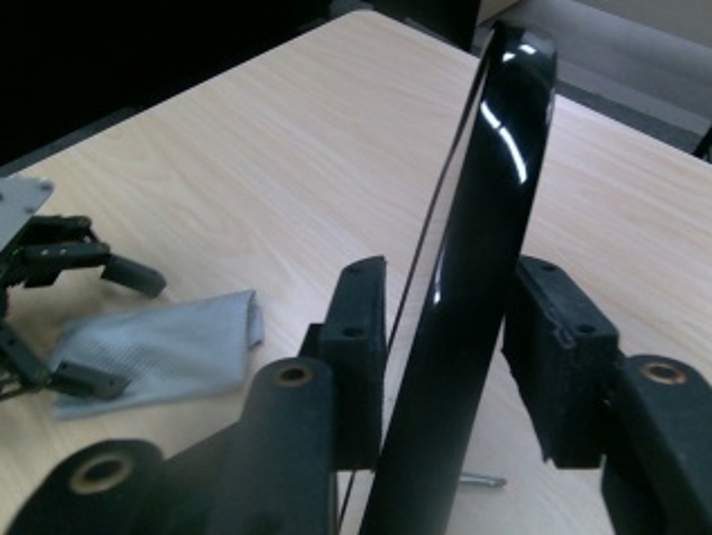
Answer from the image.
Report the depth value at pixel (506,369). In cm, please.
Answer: 31.1 centimeters
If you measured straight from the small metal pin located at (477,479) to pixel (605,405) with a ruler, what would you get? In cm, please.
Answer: 22.4 centimeters
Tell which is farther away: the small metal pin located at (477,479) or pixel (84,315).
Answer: Pixel (84,315)
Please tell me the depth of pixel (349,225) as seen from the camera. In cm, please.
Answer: 40.1 centimeters
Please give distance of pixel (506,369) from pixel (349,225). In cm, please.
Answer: 17.0 centimeters
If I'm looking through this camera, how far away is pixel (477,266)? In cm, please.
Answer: 8.2 centimeters
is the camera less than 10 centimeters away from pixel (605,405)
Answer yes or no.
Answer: Yes
